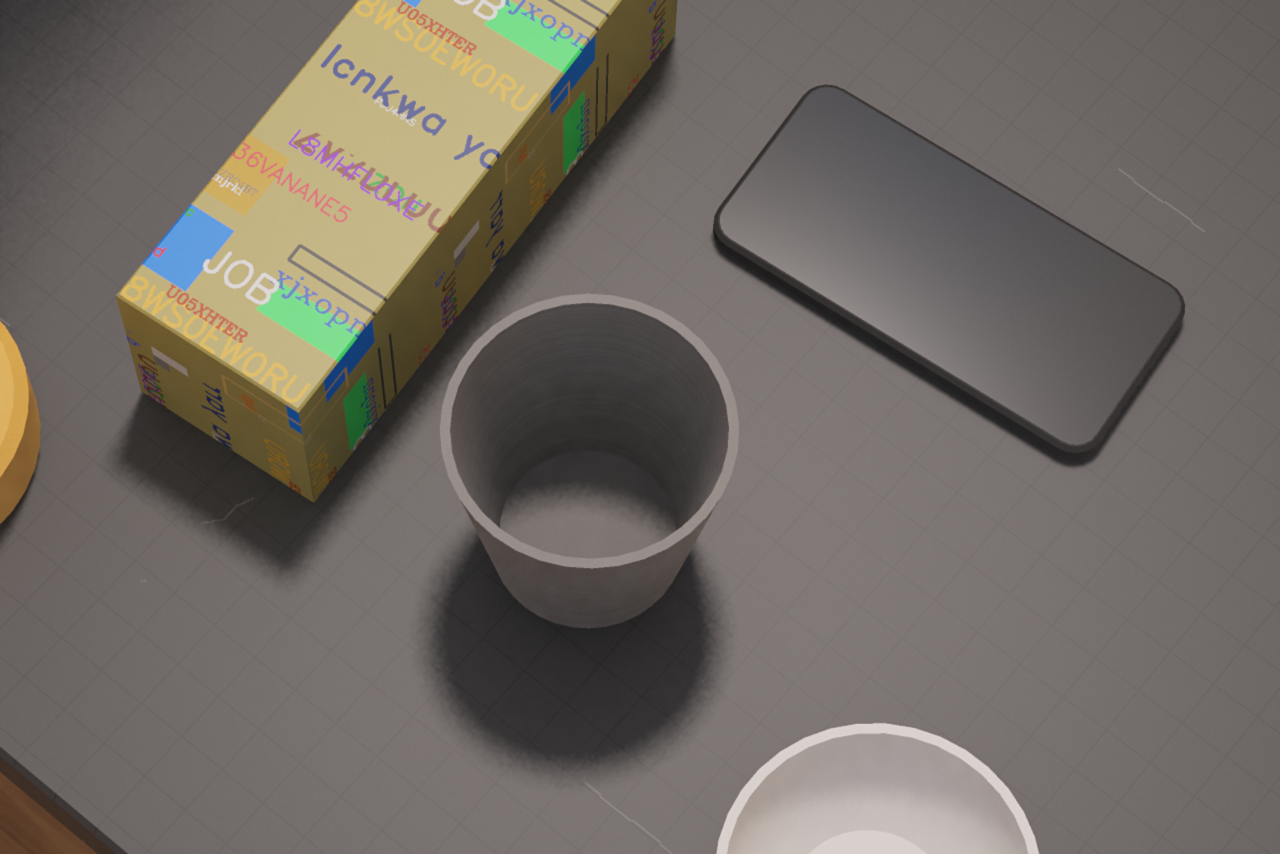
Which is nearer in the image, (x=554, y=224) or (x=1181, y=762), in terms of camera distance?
(x=1181, y=762)

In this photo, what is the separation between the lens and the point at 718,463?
1044 mm

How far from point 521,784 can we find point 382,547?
3.53 inches

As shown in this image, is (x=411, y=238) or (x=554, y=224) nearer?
(x=411, y=238)

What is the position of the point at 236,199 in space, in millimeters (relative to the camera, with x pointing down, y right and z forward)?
(-69, -123, 1076)

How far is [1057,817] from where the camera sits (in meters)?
1.078

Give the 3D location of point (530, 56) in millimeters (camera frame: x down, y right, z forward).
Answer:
(-115, -34, 1098)

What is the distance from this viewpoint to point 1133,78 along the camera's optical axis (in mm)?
1182

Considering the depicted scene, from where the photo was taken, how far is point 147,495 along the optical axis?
1.114m

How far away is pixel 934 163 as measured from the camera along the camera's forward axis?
115.8 cm

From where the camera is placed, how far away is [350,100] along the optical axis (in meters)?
1.090

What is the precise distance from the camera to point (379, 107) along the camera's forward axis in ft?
3.574

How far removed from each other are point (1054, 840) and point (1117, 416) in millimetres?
142

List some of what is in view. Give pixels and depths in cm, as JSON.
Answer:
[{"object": "cup", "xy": [589, 452], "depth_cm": 111.9}]

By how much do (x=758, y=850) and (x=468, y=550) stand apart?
0.136 metres

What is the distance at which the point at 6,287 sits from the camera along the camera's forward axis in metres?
1.142

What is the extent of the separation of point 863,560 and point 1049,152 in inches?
6.30
